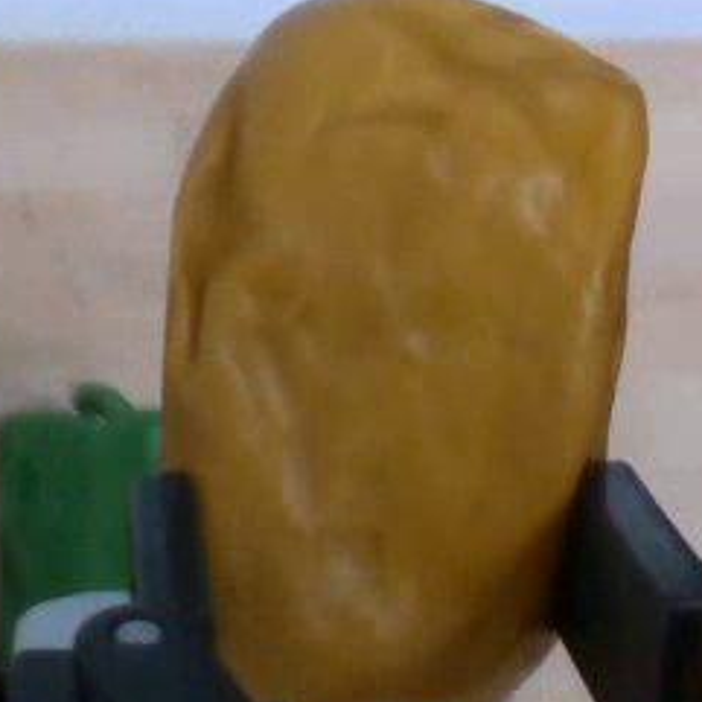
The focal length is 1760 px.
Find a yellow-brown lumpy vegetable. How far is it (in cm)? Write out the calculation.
Position in the image: (409, 190)
Edges: (166, 341), (611, 394)
Span in the image = sqrt((611 - 166)**2 + (394 - 341)**2) = 448 px
True span ~ 4.9 cm
Distance from the camera = focal length * true span / span in the image = 1760 * 4.9 / 448 = 19.2 cm
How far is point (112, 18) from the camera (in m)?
0.483
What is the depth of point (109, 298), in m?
0.465
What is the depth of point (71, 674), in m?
0.155
